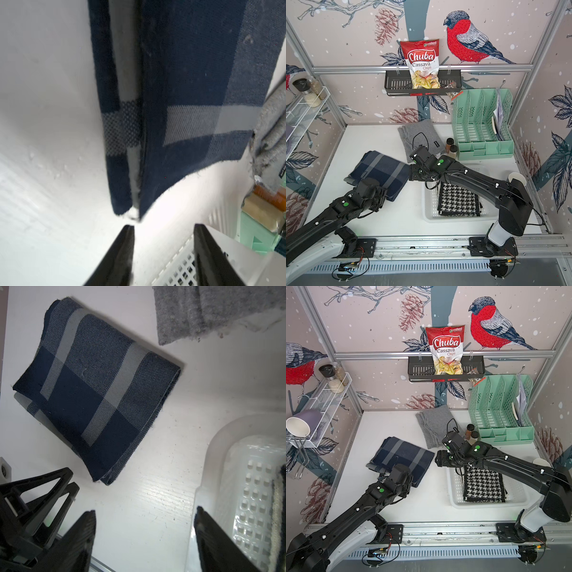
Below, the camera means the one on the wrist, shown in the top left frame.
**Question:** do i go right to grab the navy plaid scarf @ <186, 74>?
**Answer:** Yes

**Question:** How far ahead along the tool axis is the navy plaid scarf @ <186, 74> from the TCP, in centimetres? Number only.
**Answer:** 6.2

